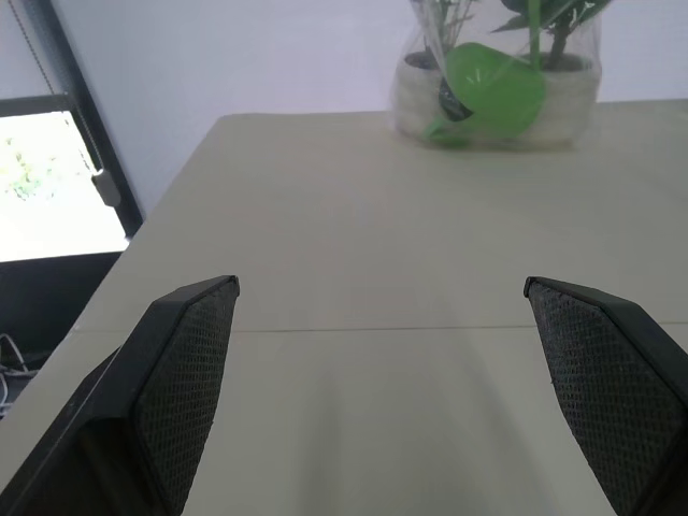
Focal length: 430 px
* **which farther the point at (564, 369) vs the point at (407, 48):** the point at (407, 48)
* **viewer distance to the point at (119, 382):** 2.4 in
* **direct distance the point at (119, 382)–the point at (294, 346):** 8.0 in
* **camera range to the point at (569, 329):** 3.3 in
